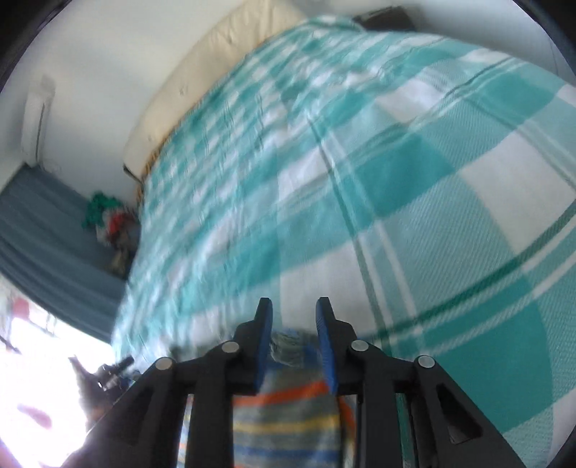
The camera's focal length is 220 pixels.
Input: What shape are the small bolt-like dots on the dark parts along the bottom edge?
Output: Round
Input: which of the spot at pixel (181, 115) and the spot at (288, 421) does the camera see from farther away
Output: spot at pixel (181, 115)
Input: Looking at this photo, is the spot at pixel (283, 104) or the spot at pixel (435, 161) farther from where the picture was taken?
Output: spot at pixel (283, 104)
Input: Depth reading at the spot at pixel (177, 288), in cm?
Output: 38.9
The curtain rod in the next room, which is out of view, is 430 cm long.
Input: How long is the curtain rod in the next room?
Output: The curtain rod is 430 cm long.
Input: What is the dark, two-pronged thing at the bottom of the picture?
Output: A robot gripper
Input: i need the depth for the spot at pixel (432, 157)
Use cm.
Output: 14.0
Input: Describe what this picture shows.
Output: A dark gripper reaches toward a striped piece of fabric in front of a large striped cloth, with a blurry background on the left.
